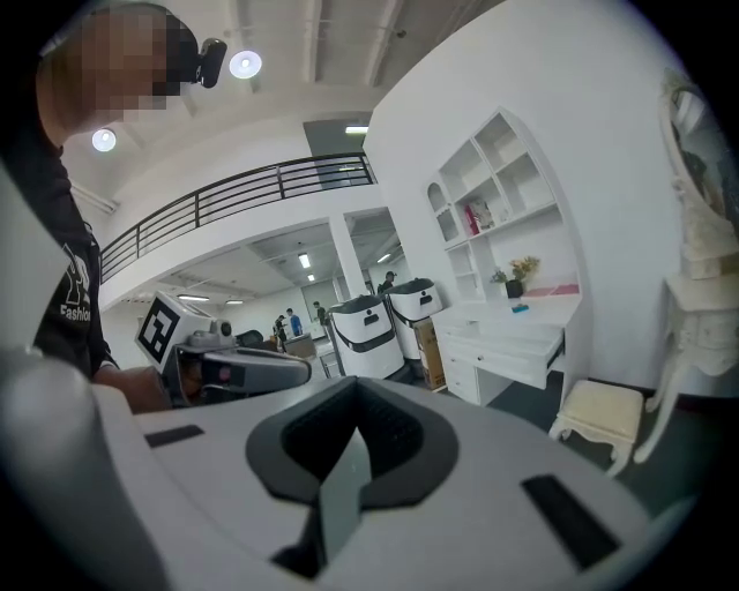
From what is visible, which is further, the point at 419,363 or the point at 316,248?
the point at 316,248

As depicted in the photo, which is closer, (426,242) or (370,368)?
(370,368)

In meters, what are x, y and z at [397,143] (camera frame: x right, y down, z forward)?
(0.501, -2.025, 1.863)

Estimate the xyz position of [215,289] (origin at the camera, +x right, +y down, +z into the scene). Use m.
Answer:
(-4.413, -0.199, 4.431)

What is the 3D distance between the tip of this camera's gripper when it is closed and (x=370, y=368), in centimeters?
167.0

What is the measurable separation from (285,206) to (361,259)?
2.79m

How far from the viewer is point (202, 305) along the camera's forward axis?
15.471 feet

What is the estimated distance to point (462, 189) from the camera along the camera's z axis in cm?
125.6

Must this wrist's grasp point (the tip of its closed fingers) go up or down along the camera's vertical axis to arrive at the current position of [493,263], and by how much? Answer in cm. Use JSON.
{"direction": "up", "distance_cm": 32.4}

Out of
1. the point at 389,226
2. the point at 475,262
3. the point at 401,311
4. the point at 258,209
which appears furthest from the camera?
the point at 389,226

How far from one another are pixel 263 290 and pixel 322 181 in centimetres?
376.0

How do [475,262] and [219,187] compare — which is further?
[219,187]

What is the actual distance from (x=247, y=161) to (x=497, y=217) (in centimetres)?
398.8

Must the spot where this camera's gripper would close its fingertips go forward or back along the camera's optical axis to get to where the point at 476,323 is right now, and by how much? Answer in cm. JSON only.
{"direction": "forward", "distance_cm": 91.3}

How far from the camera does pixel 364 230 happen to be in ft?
12.61

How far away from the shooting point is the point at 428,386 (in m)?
1.60

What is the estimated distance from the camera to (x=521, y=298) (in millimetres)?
934

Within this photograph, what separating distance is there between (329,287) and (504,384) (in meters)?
4.75

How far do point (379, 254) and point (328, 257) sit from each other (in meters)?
1.43

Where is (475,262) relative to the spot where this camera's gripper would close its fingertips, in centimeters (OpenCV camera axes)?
(91.6, -31.5, 111.5)

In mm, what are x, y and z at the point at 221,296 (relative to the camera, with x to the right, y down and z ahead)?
(-4412, 13, 4693)

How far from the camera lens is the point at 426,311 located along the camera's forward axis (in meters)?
1.85

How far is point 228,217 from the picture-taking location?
7.180ft

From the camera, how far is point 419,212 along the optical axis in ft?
6.67

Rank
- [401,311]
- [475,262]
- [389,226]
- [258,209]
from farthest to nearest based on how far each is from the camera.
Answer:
[389,226] → [258,209] → [401,311] → [475,262]

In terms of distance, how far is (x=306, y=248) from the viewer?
158.53 inches

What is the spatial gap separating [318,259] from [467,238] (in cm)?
397.7
